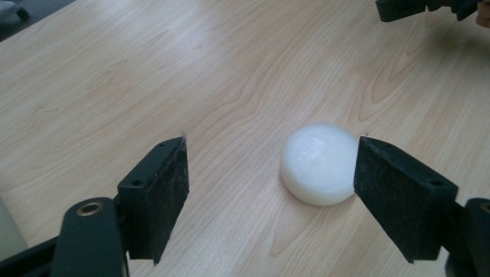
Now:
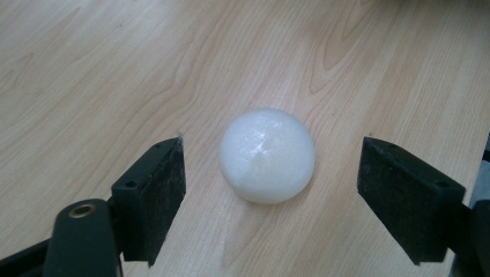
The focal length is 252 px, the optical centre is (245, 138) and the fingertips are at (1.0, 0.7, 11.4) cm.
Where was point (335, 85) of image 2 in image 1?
[381, 117]
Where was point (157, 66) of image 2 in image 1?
[228, 82]
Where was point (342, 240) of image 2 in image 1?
[382, 249]
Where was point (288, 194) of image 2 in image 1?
[336, 198]
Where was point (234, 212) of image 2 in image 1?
[285, 209]
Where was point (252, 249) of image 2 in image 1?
[299, 244]
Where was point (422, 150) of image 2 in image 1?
[460, 181]
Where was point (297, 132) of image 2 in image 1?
[351, 145]
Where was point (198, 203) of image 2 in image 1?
[253, 197]
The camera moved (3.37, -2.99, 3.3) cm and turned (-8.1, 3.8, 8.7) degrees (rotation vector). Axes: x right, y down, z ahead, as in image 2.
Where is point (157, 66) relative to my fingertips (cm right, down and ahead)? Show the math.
Same point in image 1: (228, 82)
Lens distortion: small
Corrected for the turn = (228, 82) rotated by (8.1, -3.8, -8.7) degrees = (199, 47)
Parallax in x = 199 - 157 = 42 px
Pixels from centre = 199 - 245 = -46 px
Depth = (focal length * move right - pixels from centre * move ahead) / parallax = (252 * 3.37 - (-46) * 3.3) / 42 = (849.24 - (-151.8)) / 42 = 1001.04 / 42 = 23.8 cm
Right of the camera = (x - centre x) * depth / focal length = (157 - 245) * 23.8 / 252 = -8.3 cm
Down from the camera = (y - centre y) * depth / focal length = (66 - 138) * 23.8 / 252 = -6.8 cm
From the fingertips = (right, down, depth) - fingertips = (-8.3, -6.8, 23.8) - (1.0, 0.7, 11.4) = (-9.3, -7.5, 12.4) cm
Would closing now pinch that exact spot? no
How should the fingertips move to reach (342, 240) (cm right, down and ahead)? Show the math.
Same point in image 1: (382, 249)
Lens distortion: small
Corrected for the turn = (382, 249) rotated by (8.1, -3.8, -8.7) degrees = (367, 187)
Parallax in y = 187 - 240 = -53 px
Pixels from centre = 187 - 138 = 49 px
Depth = (focal length * move down - pixels from centre * move ahead) / parallax = (252 * (-2.99) - 49 * 3.3) / (-53) = (-753.48 - 161.7) / (-53) = -915.18 / (-53) = 17.3 cm
Right of the camera ~ 6.8 cm
Down from the camera ~ 7.1 cm
From the fingertips = (right, down, depth) - fingertips = (6.8, 7.1, 17.3) - (1.0, 0.7, 11.4) = (5.8, 6.4, 5.9) cm
Would closing now pinch that exact spot? no
